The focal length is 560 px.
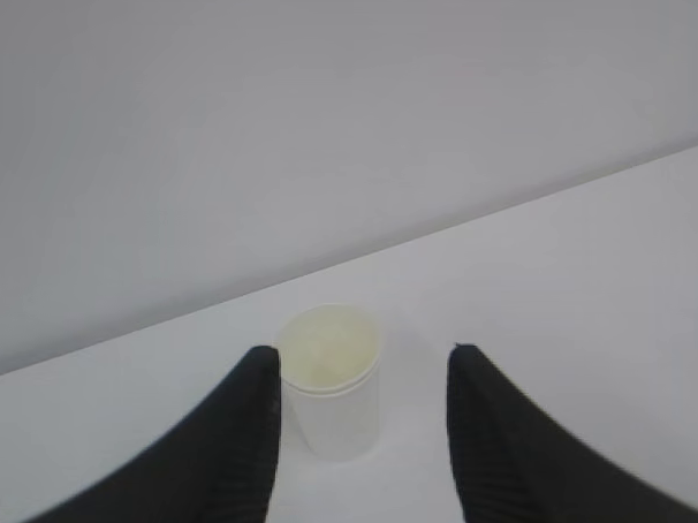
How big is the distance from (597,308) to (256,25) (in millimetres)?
347

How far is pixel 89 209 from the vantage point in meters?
0.449

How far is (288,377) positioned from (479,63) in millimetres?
322

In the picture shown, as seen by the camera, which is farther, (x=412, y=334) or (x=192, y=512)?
(x=412, y=334)

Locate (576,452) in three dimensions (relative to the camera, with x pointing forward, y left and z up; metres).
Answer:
(0.079, -0.031, -0.026)

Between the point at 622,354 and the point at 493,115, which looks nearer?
the point at 622,354

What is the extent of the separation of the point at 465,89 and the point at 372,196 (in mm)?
130

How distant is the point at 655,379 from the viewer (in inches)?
16.08

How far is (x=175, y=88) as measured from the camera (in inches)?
16.20

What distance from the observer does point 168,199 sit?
18.49 inches

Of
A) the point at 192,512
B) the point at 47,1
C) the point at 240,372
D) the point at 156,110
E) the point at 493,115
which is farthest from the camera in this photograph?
the point at 493,115

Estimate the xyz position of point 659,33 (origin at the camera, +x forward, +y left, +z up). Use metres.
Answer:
(0.542, -0.300, 0.220)

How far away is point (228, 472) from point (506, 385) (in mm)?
48

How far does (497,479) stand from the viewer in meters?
0.085

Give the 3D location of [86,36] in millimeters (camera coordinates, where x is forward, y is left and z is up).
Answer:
(369, 171, 147)

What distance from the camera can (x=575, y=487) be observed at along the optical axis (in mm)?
70

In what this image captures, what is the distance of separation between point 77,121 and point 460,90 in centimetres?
31.3

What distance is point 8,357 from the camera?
512 millimetres

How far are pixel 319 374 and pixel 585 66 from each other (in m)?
0.392

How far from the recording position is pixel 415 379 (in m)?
0.434

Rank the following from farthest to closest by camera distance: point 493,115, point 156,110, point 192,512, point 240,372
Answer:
point 493,115 > point 156,110 > point 240,372 > point 192,512

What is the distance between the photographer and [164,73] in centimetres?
40.2

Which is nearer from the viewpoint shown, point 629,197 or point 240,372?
point 240,372
